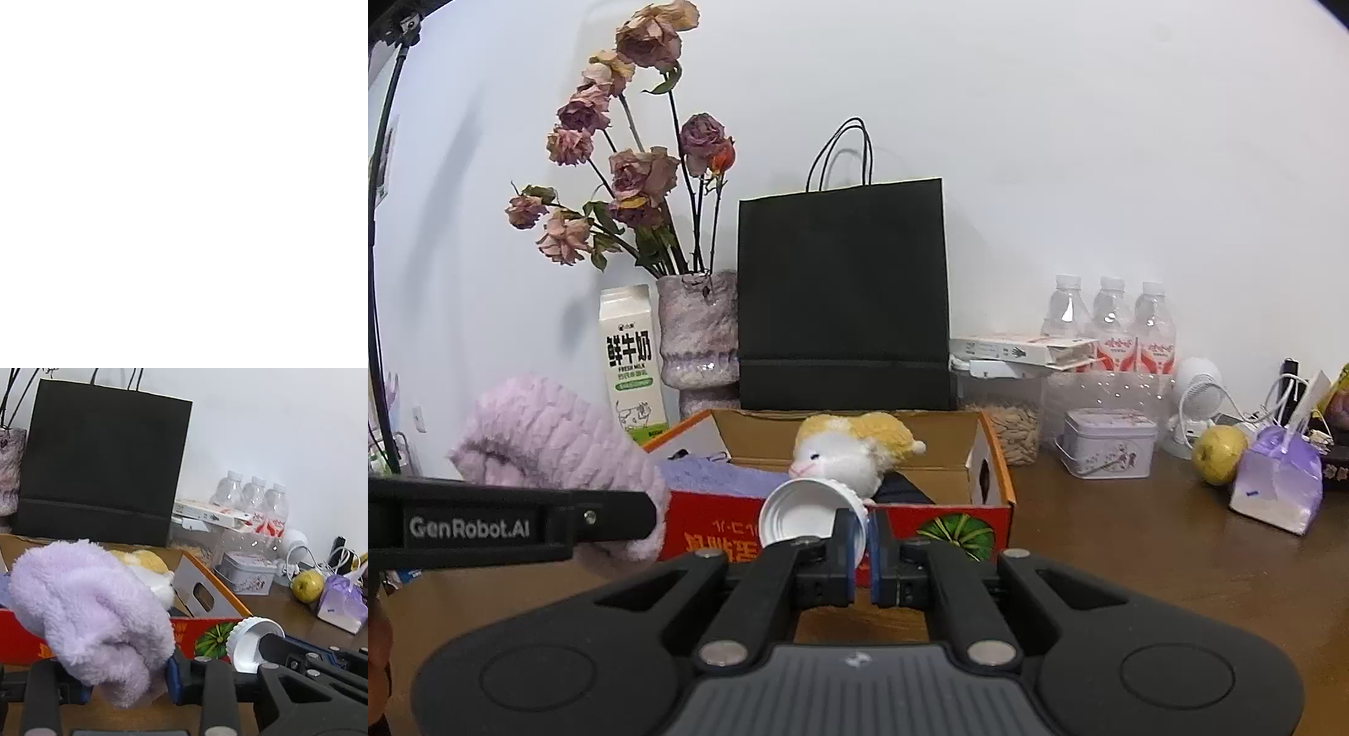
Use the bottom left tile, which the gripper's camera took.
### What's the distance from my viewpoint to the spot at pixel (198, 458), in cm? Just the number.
62.2

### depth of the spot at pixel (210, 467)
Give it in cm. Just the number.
63.7

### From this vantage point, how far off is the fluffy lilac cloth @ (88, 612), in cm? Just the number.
9.1

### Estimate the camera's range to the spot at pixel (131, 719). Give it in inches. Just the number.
9.8

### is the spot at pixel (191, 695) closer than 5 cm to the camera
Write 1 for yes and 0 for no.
0

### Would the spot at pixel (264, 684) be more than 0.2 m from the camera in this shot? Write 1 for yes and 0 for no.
0

